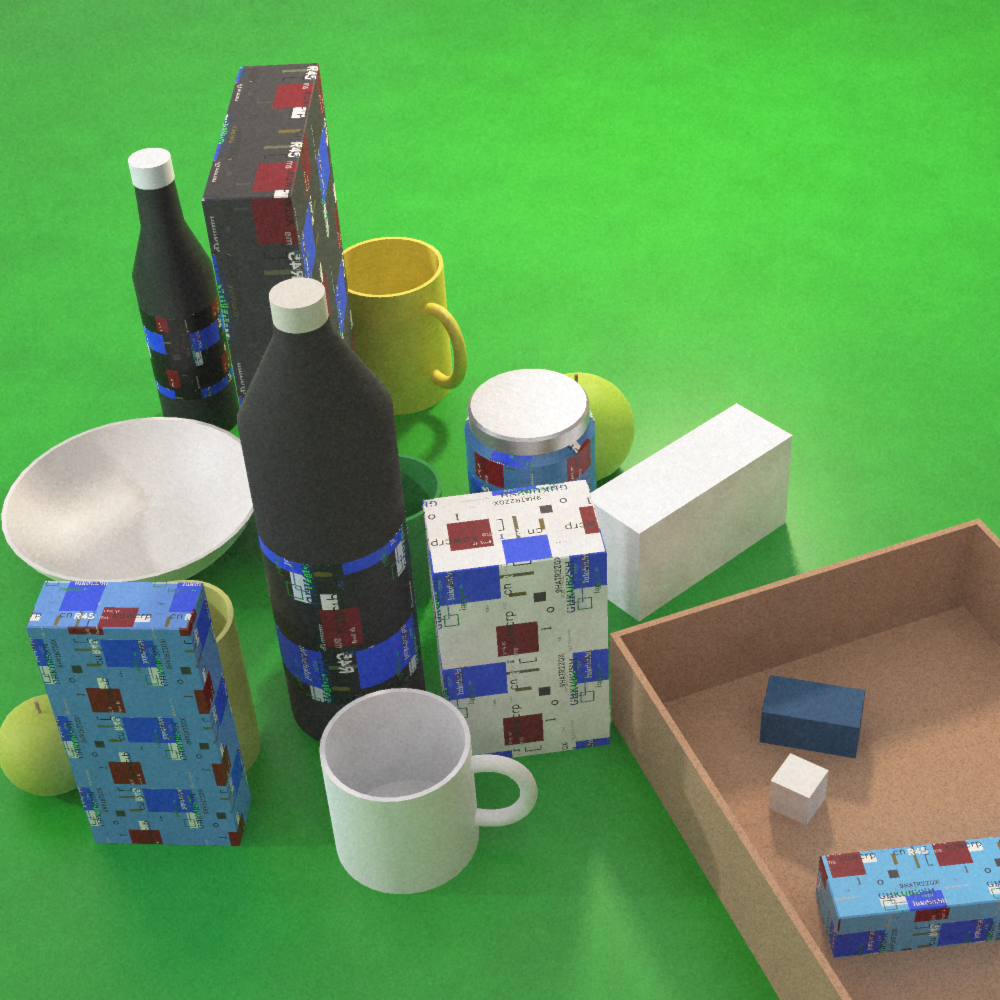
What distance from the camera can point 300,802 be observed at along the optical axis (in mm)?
1029

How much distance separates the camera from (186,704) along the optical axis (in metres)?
0.928

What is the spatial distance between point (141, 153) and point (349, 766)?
48.0 cm

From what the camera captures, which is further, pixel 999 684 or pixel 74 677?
pixel 999 684

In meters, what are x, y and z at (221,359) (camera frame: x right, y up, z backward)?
(-0.213, 0.108, -1.287)

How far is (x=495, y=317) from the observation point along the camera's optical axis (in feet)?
4.688

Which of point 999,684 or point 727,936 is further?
point 999,684

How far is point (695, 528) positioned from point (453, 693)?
8.79 inches

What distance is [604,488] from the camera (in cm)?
112.2

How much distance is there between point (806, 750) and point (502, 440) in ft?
0.900

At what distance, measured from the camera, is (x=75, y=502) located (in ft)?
4.068

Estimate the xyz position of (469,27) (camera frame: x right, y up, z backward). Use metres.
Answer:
(-0.034, 0.528, -1.881)

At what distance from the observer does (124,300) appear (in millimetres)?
1480

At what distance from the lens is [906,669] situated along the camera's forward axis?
3.558ft

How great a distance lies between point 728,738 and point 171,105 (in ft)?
3.407

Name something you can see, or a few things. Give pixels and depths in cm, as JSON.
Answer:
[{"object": "mug", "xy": [404, 320], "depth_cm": 127.5}, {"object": "cube", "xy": [798, 789], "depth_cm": 98.1}]

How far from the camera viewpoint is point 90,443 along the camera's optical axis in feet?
4.108
